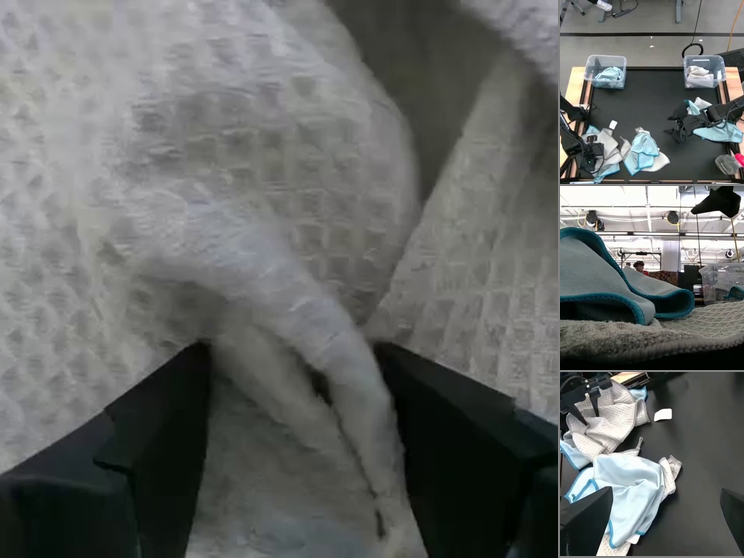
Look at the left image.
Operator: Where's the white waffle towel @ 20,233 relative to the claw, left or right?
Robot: left
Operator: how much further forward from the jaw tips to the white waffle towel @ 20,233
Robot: about 0.9 cm
